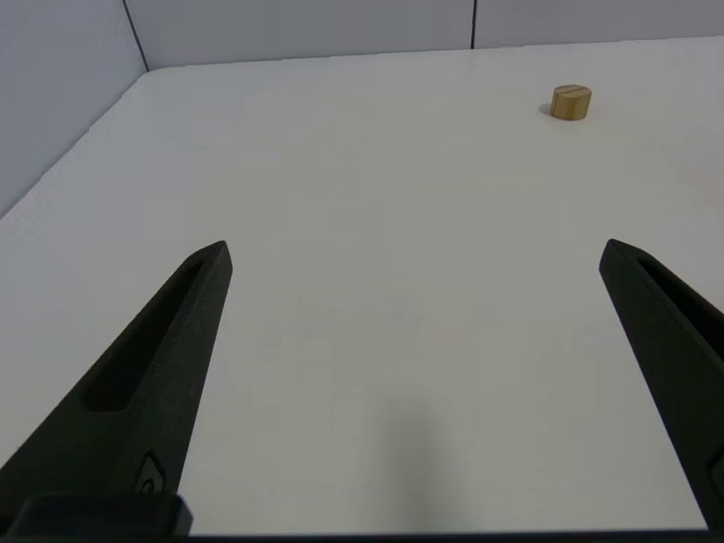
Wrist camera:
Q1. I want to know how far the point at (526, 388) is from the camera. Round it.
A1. roughly 23 centimetres

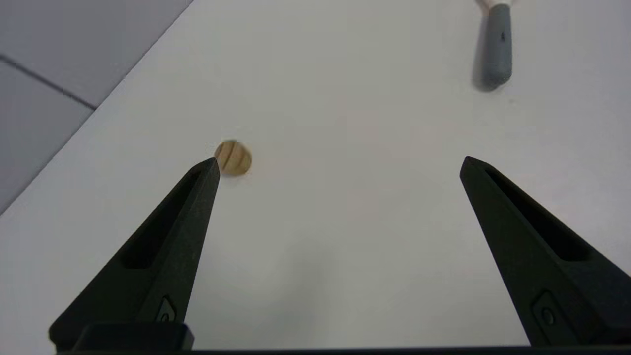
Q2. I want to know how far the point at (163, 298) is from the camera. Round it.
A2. roughly 7 centimetres

